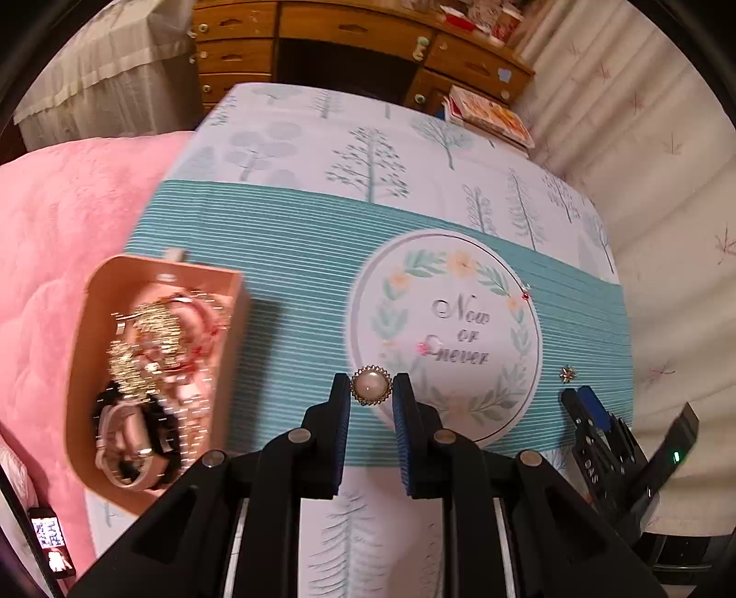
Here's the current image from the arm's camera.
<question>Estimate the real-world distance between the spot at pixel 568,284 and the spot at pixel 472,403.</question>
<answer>approx. 221 millimetres</answer>
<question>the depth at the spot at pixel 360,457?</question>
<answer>approx. 191 millimetres</answer>
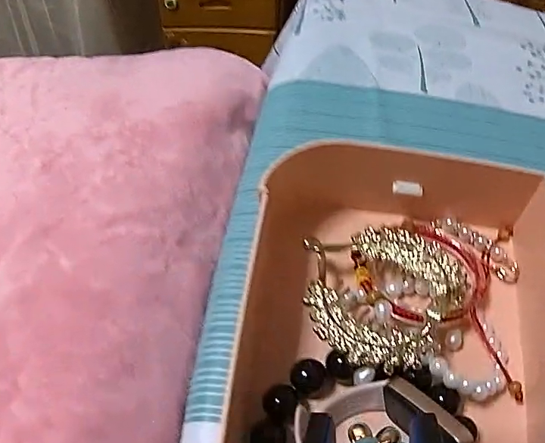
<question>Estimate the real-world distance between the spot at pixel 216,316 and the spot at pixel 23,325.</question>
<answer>approx. 247 millimetres</answer>
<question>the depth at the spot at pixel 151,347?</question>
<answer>approx. 368 millimetres</answer>
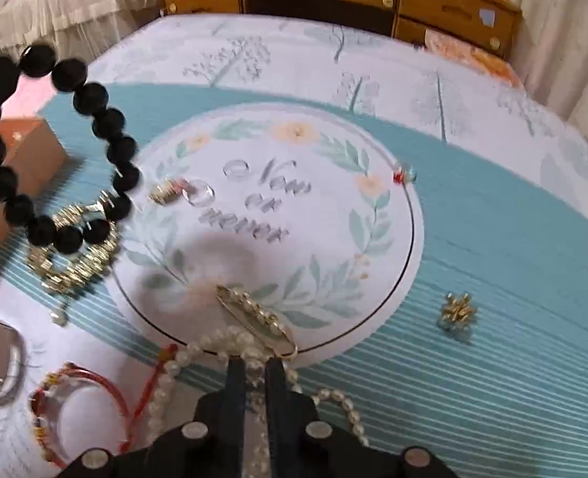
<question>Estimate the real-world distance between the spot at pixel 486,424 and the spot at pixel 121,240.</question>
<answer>approx. 237 millimetres</answer>
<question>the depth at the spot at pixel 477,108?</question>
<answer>approx. 279 millimetres</answer>
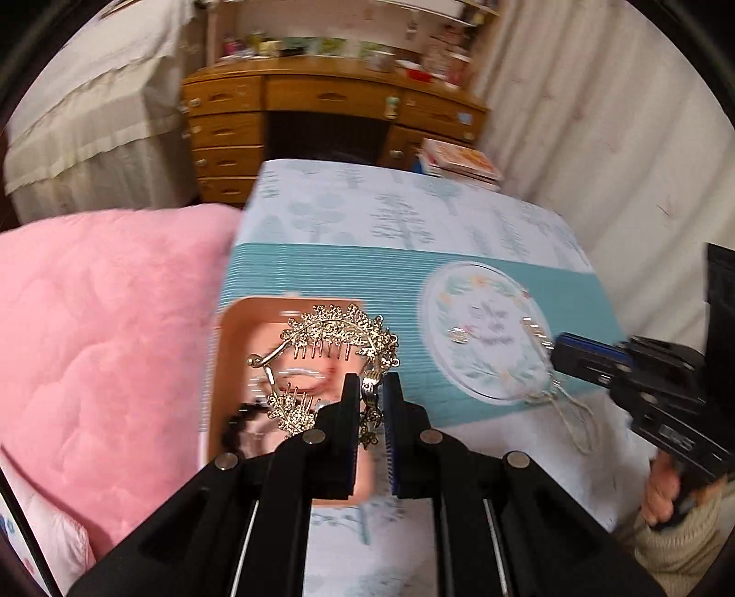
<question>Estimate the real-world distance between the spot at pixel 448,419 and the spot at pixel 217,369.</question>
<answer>approx. 226 millimetres</answer>
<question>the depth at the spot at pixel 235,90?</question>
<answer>approx. 710 millimetres</answer>
